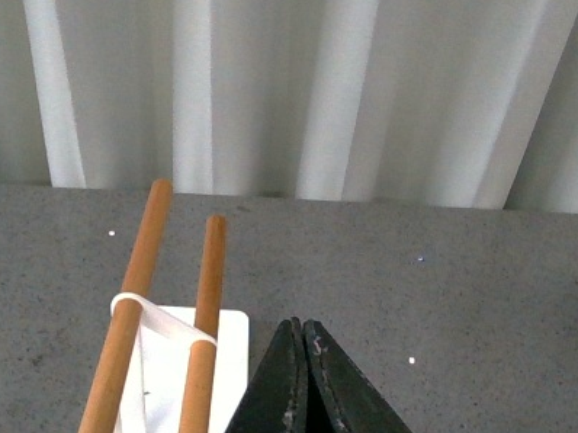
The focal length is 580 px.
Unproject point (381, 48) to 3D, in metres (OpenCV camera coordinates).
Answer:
(0.087, -0.159, 0.560)

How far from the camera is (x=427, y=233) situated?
0.635 metres

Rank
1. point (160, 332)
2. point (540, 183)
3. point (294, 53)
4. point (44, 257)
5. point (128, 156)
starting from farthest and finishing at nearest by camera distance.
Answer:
point (540, 183)
point (128, 156)
point (294, 53)
point (44, 257)
point (160, 332)

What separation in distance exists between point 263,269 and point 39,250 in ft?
0.707

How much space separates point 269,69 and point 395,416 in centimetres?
53.9

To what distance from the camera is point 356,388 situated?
8.1 cm

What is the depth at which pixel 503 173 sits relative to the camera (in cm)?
66.1

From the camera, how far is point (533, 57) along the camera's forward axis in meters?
0.574

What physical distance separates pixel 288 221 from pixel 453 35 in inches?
9.80

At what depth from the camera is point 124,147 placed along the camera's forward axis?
0.629 m

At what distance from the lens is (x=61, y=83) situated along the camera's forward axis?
1.795 feet

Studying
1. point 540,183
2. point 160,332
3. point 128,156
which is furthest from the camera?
point 540,183

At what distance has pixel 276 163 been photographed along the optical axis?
2.159ft

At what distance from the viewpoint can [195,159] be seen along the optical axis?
2.049 ft

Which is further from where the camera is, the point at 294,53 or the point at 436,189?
the point at 436,189

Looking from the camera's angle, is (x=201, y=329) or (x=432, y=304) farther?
(x=432, y=304)

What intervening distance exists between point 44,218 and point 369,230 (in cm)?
34.2

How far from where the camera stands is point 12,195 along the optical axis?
0.611 metres

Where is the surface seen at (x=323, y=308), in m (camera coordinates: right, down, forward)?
(0.029, 0.081, 0.514)

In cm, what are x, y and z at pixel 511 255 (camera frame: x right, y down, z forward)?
(22.9, 4.0, 61.8)

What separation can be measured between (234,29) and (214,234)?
0.780ft

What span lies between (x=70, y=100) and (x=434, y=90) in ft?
1.225

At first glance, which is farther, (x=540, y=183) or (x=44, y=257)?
(x=540, y=183)
